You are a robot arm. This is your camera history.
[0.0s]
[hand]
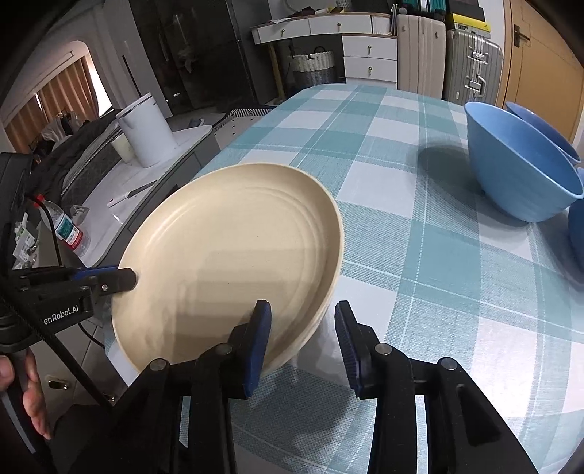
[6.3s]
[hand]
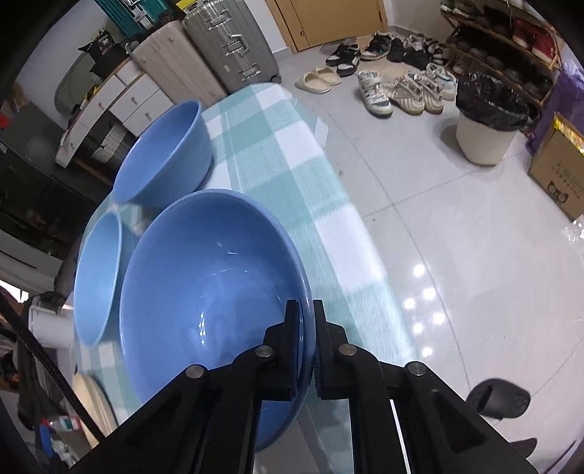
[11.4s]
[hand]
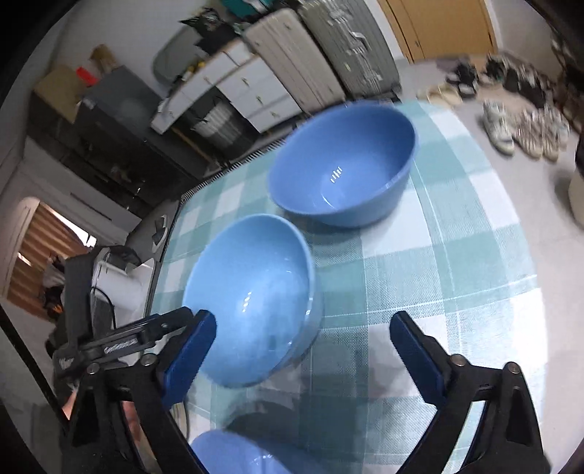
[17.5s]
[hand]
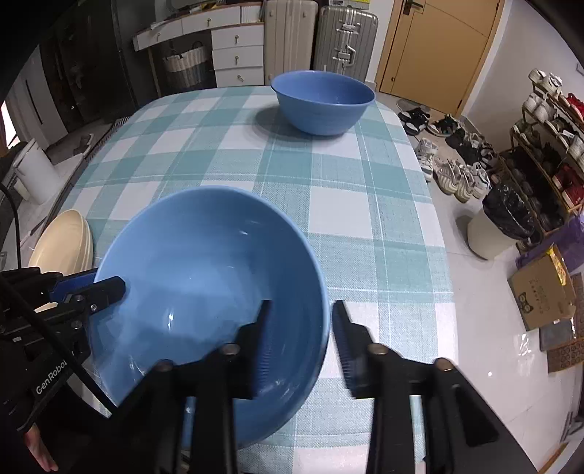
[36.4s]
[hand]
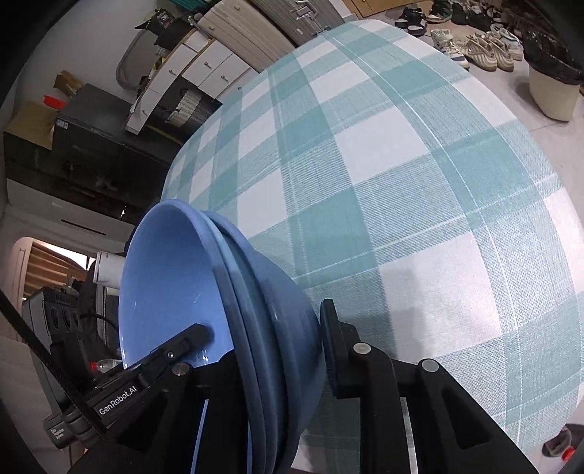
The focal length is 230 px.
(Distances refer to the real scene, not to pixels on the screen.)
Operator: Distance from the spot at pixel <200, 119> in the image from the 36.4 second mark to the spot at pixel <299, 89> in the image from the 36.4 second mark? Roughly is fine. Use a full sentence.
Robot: The spot at pixel <299, 89> in the image from the 36.4 second mark and the spot at pixel <200, 119> in the image from the 36.4 second mark sit about 1486 millimeters from each other.
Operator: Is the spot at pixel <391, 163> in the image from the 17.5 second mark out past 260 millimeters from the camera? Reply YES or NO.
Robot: YES
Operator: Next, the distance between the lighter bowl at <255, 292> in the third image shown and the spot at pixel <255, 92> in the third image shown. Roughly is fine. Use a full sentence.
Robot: The lighter bowl at <255, 292> in the third image shown and the spot at pixel <255, 92> in the third image shown sit about 1335 millimeters from each other.
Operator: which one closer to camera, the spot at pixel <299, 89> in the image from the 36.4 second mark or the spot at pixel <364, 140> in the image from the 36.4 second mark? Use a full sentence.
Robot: Between the spot at pixel <299, 89> in the image from the 36.4 second mark and the spot at pixel <364, 140> in the image from the 36.4 second mark, the one that comes first in depth is the spot at pixel <364, 140> in the image from the 36.4 second mark.
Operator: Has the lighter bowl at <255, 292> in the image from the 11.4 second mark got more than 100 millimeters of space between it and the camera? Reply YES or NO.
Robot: YES
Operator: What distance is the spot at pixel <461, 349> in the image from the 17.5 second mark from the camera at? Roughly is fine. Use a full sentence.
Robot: The spot at pixel <461, 349> in the image from the 17.5 second mark sits 603 millimeters from the camera.
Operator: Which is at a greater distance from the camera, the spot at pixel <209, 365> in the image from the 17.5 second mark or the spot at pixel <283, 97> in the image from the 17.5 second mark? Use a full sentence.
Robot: Of the spot at pixel <209, 365> in the image from the 17.5 second mark and the spot at pixel <283, 97> in the image from the 17.5 second mark, the one sitting further away is the spot at pixel <283, 97> in the image from the 17.5 second mark.
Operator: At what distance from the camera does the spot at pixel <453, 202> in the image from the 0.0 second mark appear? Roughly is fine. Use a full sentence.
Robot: The spot at pixel <453, 202> in the image from the 0.0 second mark lies at roughly 187 millimeters from the camera.
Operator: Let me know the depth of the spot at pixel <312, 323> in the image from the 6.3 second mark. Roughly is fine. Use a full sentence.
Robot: Measured from the camera, the spot at pixel <312, 323> in the image from the 6.3 second mark is 93 millimeters away.
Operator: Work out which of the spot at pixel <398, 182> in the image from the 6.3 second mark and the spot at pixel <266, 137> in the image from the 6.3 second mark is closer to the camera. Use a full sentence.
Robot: From the camera's viewpoint, the closer of the spot at pixel <398, 182> in the image from the 6.3 second mark and the spot at pixel <266, 137> in the image from the 6.3 second mark is the spot at pixel <266, 137> in the image from the 6.3 second mark.
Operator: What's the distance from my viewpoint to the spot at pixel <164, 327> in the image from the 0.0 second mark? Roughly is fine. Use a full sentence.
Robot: The z-distance from the camera to the spot at pixel <164, 327> in the image from the 0.0 second mark is 144 millimeters.
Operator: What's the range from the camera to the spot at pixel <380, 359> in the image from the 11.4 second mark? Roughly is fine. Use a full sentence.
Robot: Measured from the camera, the spot at pixel <380, 359> in the image from the 11.4 second mark is 183 millimeters away.
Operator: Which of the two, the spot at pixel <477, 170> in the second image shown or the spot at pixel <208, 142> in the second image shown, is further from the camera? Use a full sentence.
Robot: Comparing how far the spot at pixel <477, 170> in the second image shown and the spot at pixel <208, 142> in the second image shown are from the camera, the farther is the spot at pixel <477, 170> in the second image shown.
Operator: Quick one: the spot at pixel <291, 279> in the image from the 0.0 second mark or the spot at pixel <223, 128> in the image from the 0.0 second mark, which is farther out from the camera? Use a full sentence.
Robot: Given the spot at pixel <223, 128> in the image from the 0.0 second mark and the spot at pixel <291, 279> in the image from the 0.0 second mark, the farther one from the lens is the spot at pixel <223, 128> in the image from the 0.0 second mark.
